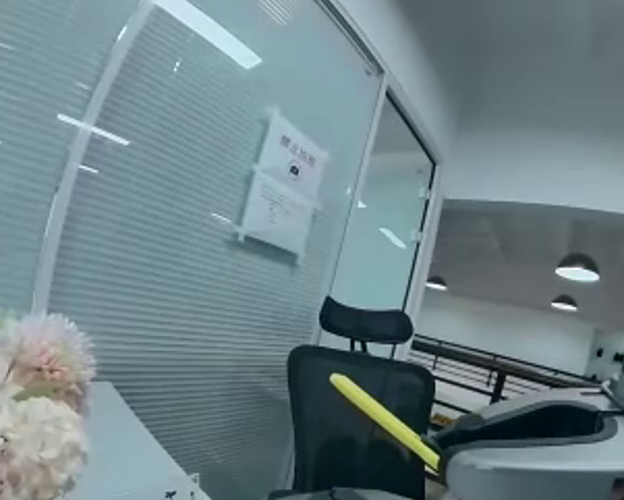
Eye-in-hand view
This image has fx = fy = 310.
The vector from the surface at [106, 355] to the surface at [604, 449] has a length of 100.2 centimetres.
The vector from the surface at [247, 239] to the surface at [612, 274] has a length of 422.8 centimetres.
The vector from the surface at [598, 156] to the surface at [560, 476] has a length of 264.4 centimetres.
Of the surface at [247, 239] and the surface at [598, 156], the more distant from the viewpoint is the surface at [598, 156].
The surface at [560, 476] sits 8.0 centimetres from the camera.
